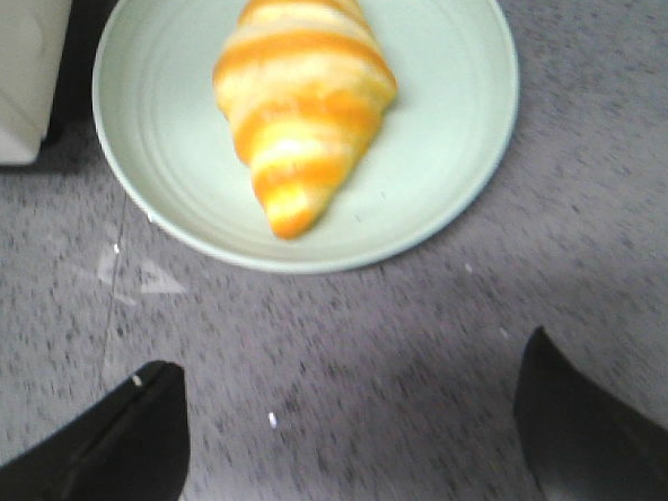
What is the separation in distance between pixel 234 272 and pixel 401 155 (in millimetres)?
99

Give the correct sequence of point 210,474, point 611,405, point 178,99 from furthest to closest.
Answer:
1. point 178,99
2. point 210,474
3. point 611,405

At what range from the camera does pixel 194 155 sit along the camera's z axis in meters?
0.275

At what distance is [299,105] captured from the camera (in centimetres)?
23.6

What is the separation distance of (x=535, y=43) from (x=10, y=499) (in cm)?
30.6

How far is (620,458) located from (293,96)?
193 millimetres

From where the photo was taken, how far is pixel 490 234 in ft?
0.862

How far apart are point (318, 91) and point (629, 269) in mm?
161

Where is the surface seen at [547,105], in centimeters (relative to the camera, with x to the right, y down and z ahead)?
(10.9, -7.4, 28.5)

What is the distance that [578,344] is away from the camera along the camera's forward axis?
9.63 inches

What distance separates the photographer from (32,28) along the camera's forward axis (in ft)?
0.779

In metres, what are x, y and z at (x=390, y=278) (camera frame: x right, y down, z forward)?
(0.026, 0.013, 0.257)

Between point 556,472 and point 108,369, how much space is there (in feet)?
0.671

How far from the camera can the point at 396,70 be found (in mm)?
288

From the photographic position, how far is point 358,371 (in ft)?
0.801

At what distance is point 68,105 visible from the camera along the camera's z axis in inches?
11.54

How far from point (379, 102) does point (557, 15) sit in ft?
0.420

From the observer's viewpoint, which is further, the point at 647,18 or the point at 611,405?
the point at 647,18

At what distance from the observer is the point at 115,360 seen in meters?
0.249

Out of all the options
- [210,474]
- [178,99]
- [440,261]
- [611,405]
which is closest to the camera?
[611,405]

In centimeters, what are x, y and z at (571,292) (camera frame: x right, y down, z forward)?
(10.7, 1.9, 25.2)

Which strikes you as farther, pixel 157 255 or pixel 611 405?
pixel 157 255

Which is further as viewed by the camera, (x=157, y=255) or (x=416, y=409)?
(x=157, y=255)
